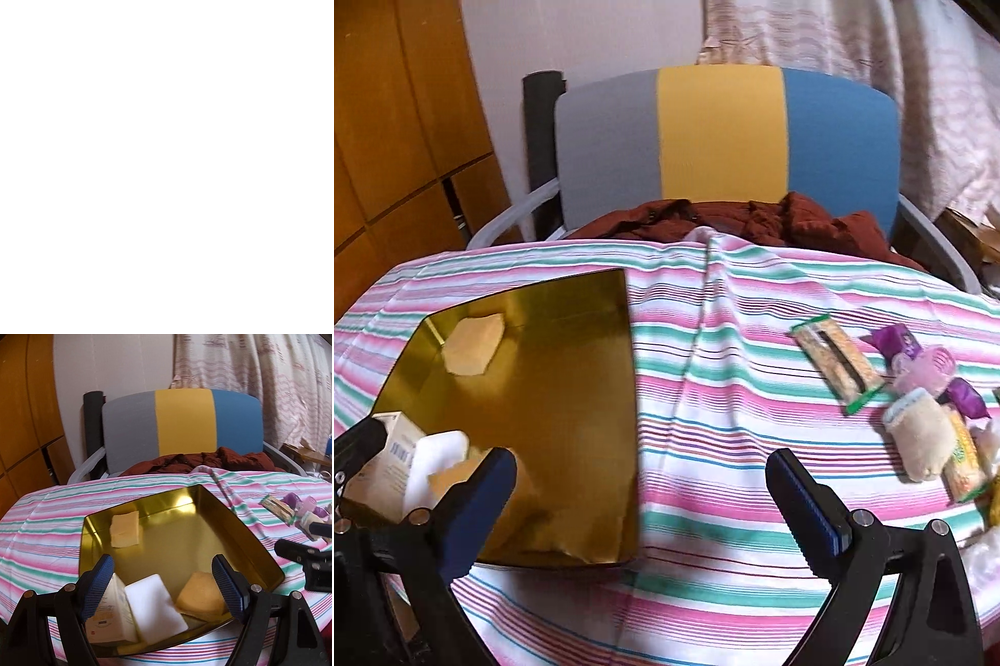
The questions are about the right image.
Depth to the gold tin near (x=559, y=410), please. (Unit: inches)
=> I'd say 10.3 in.
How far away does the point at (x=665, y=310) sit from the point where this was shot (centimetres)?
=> I'd estimate 34.4 cm.
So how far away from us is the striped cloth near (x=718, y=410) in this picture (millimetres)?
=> Estimated at 248 mm.
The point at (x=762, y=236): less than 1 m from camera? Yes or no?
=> yes
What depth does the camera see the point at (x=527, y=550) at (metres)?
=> Somewhere near 0.169 m.
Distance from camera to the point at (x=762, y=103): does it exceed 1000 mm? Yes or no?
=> no
